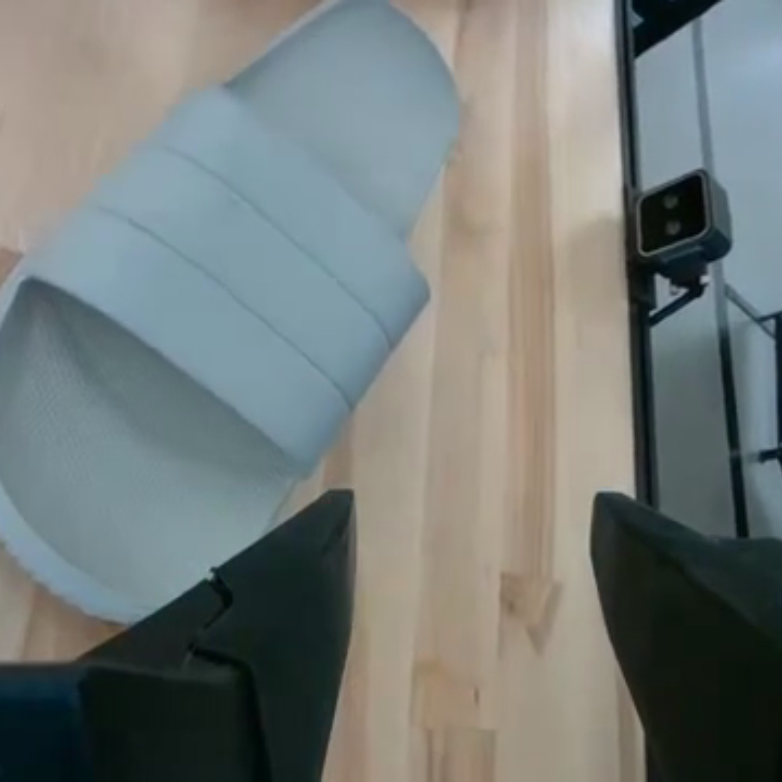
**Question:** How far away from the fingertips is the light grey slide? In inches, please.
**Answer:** 4.4 in

